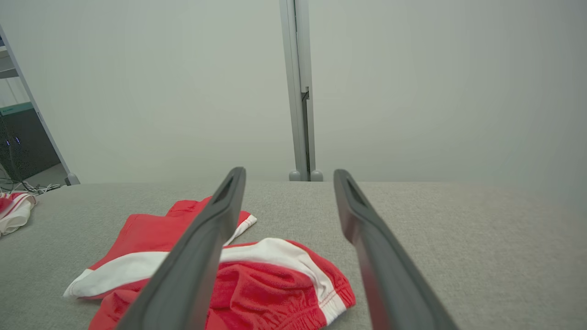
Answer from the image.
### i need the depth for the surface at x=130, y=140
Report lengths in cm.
Its depth is about 77.3 cm.

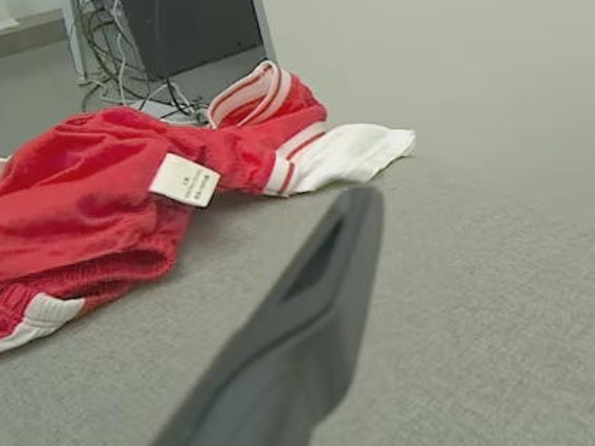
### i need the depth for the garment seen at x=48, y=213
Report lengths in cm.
Its depth is about 39.7 cm.

